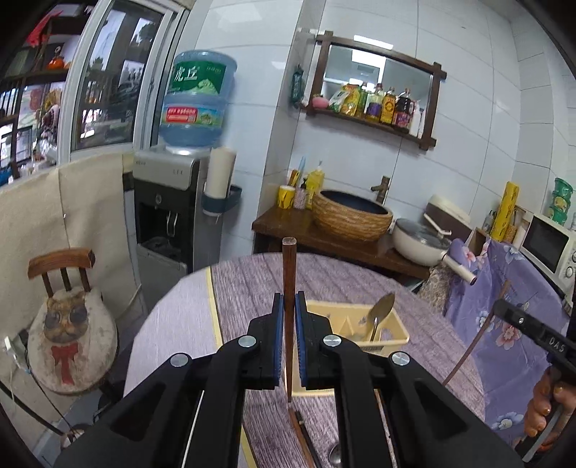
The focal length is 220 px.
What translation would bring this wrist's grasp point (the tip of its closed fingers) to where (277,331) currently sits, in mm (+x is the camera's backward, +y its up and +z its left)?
(47, -1, 4)

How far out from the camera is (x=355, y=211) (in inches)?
31.77

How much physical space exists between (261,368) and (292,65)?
1.028m

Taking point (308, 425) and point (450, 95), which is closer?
point (308, 425)

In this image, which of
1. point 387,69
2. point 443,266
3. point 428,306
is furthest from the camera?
point 387,69

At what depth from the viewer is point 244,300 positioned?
1.515 feet

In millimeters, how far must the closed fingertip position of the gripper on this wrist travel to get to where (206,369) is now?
73

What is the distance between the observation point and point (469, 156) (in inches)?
35.80

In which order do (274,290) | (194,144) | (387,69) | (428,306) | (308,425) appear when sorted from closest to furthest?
(308,425)
(274,290)
(428,306)
(194,144)
(387,69)

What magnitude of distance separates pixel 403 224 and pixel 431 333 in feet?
1.735

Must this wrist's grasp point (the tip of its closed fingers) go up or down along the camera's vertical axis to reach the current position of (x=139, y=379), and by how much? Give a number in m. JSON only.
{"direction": "down", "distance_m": 0.178}

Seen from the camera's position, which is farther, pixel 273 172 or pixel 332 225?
pixel 273 172

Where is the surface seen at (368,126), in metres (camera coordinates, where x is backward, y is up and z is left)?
(-1.026, 0.626, -0.435)

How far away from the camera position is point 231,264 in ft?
1.899

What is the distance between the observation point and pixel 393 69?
0.842m

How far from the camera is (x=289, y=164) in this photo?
3.959 ft

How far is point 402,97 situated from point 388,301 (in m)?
1.081

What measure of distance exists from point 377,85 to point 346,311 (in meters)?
1.135

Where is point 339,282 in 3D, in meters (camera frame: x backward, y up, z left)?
(-0.611, -0.114, -0.145)

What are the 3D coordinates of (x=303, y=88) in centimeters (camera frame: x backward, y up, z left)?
(-82.0, 68.9, -6.6)

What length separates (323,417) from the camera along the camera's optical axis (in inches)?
10.05

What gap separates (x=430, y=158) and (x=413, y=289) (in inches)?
29.10

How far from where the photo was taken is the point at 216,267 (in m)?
0.549

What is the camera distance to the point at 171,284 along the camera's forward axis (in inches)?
32.96

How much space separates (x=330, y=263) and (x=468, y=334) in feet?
2.539

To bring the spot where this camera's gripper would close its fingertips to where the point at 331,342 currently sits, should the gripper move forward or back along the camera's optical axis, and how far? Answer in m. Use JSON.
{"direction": "back", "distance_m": 0.056}

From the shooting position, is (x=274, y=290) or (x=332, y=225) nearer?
(x=274, y=290)
